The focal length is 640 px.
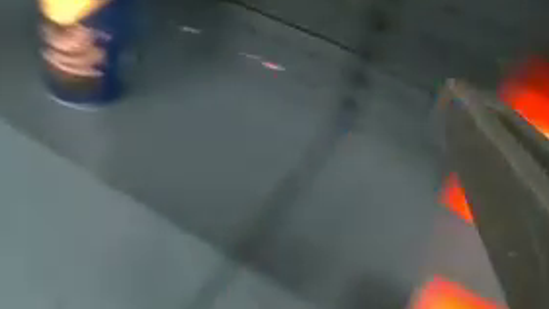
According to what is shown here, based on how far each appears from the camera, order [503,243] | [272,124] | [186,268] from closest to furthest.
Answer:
[503,243] → [186,268] → [272,124]

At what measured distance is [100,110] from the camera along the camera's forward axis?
0.433 meters

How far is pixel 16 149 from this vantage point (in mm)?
395

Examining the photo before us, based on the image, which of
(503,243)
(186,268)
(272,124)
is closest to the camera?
(503,243)

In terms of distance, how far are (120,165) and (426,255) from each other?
194mm

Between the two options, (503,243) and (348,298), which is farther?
(348,298)

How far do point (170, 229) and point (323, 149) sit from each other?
12.6 cm

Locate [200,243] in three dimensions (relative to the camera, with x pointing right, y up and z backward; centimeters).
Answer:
(-4.4, -5.2, -37.7)

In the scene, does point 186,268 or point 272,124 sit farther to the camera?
point 272,124

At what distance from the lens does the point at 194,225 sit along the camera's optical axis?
0.385m

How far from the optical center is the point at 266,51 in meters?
0.485

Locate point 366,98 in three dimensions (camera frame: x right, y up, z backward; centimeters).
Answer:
(6.2, 4.0, -47.0)

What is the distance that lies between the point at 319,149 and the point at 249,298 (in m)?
0.128

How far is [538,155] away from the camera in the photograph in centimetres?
11.0

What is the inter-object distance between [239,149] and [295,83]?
84 mm

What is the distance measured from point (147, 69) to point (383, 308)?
0.765ft

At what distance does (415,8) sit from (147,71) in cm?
19.0

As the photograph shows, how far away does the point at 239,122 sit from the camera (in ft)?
1.480

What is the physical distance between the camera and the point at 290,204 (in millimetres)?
410

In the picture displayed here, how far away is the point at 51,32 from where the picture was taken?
39.9 centimetres

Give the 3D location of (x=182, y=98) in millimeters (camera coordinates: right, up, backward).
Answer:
(-67, 40, -456)

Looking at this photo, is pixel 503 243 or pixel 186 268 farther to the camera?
pixel 186 268

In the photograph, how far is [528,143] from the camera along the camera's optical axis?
111 millimetres
